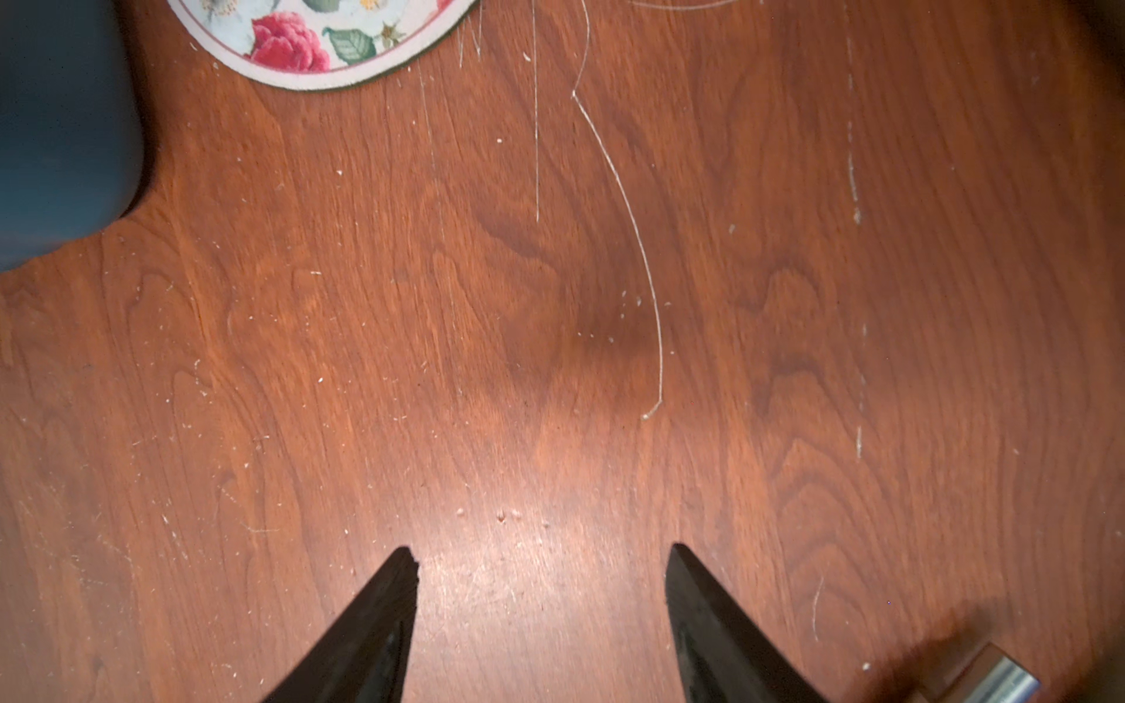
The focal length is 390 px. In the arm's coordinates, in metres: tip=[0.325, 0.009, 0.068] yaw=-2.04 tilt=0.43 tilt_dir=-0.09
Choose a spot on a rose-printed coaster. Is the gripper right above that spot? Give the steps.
Rose-printed coaster: at (299, 45)
Where the gripper would land: (574, 476)
Gap right in the image ~ -0.111 m
Gap up in the image ~ 0.158 m
Image right, in the arm's axes = (cos(yaw), sin(yaw)) = (cos(-2.04), sin(-2.04)) = (-0.452, -0.892)
Image up, in the arm's axes = (-sin(yaw), cos(yaw)) = (0.892, -0.452)
Move = gap right * image right + gap up * image up = -0.111 * (-0.452, -0.892) + 0.158 * (0.892, -0.452) = (0.191, 0.028) m
Target = tip + move = (0.325, 0.009) + (0.191, 0.028) = (0.516, 0.037) m
Length of the move = sqrt(0.191**2 + 0.028**2) = 0.193 m
Lined up (within 0.02 m)? 0.193 >= 0.02, so no
